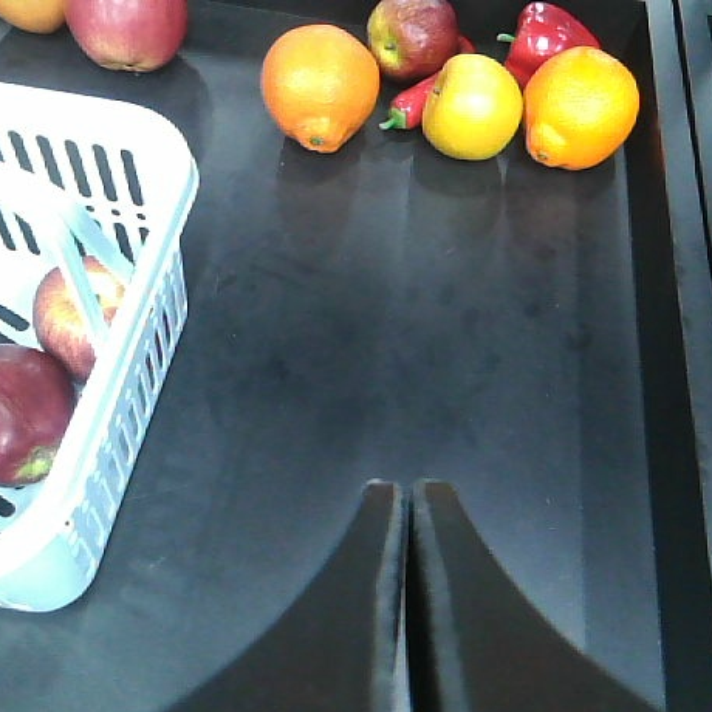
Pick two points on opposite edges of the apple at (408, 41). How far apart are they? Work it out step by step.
True size ≈ 7.5 cm
Endpoints: (369, 41), (457, 41)
Apparent size = 457 - 369 = 88 px
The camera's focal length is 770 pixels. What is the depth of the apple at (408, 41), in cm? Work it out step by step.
Depth = focal length · true size / apparent size = 770 · 7.5 / 88 = 65.6 cm
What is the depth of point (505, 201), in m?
0.63
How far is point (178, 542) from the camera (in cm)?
45.4
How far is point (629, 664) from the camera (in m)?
0.45
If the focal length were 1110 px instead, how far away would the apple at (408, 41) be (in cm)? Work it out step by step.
Depth = focal length · true size / apparent size = 1110 · 7.5 / 88 = 94.6 cm
